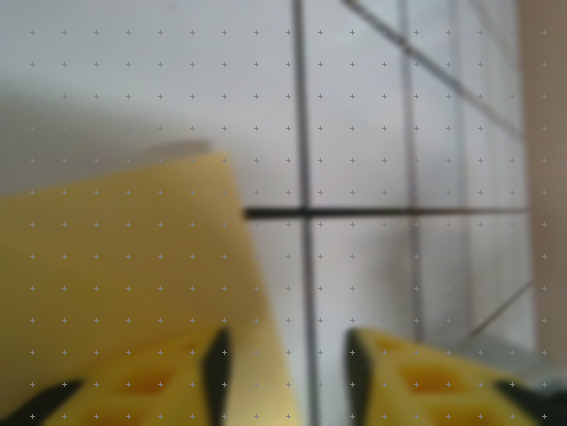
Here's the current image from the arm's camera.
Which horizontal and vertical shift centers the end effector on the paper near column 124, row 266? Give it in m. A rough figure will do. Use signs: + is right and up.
[-0.04, +0.03]
